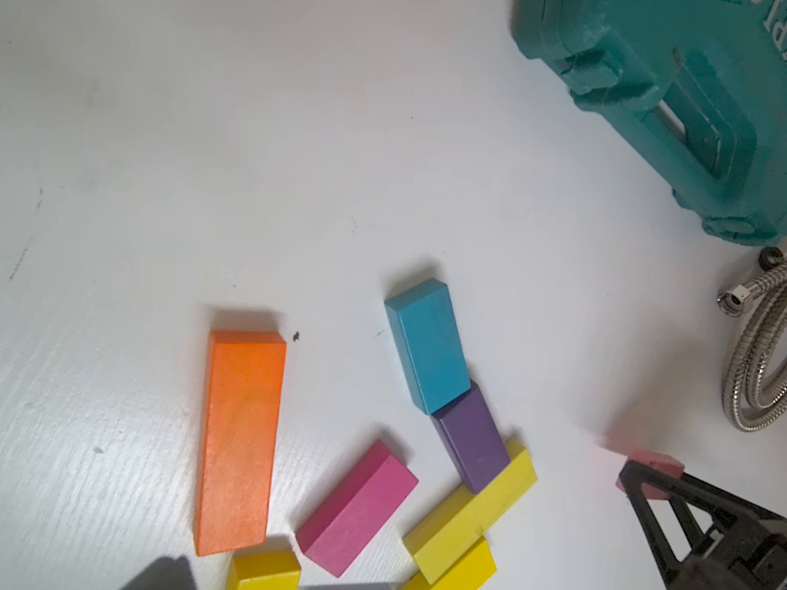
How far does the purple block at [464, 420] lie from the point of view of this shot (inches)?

The camera is 10.8 inches from the purple block at [464, 420].

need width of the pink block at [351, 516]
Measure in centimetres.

3.1 centimetres or so.

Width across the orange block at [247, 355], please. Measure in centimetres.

Best guess: 2.8 centimetres.

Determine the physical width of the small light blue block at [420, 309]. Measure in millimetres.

Somewhere near 32 millimetres.

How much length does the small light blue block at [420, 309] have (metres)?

I'd guess 0.063 metres.

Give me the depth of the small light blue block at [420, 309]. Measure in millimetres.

Its depth is about 238 millimetres.

